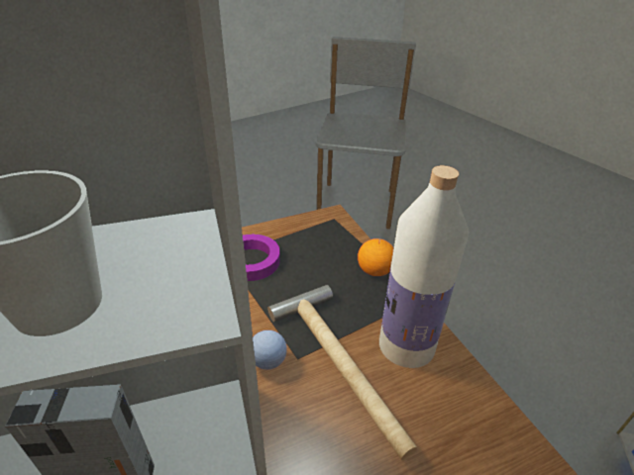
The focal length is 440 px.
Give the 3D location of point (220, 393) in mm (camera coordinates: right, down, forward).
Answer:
(-135, 218, 620)

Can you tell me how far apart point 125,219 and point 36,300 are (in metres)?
0.153

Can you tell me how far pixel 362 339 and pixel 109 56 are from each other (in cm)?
53.0

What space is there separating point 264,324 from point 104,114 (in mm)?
447

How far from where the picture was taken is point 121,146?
0.394 meters

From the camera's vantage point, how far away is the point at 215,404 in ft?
1.991

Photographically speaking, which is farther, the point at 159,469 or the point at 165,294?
the point at 159,469

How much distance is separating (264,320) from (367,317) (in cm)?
17.3

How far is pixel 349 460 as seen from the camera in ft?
1.831

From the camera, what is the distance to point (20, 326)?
315 millimetres

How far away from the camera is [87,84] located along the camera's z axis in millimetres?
357

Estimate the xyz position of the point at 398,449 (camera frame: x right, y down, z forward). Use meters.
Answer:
(0.101, 0.263, 0.550)

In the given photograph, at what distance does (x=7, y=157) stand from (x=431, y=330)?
0.527 metres

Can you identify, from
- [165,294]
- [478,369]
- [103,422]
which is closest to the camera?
[165,294]

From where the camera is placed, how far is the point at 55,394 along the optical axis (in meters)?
0.428

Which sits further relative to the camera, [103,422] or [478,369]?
[478,369]

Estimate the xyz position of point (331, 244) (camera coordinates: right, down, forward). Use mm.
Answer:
(29, 15, 903)

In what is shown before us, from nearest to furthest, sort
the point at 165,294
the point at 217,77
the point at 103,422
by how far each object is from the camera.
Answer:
the point at 217,77 → the point at 165,294 → the point at 103,422

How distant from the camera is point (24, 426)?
0.404 meters

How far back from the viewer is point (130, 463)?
462mm

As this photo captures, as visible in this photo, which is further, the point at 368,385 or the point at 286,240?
the point at 286,240

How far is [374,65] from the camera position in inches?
89.26

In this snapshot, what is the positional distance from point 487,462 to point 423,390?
0.120 meters
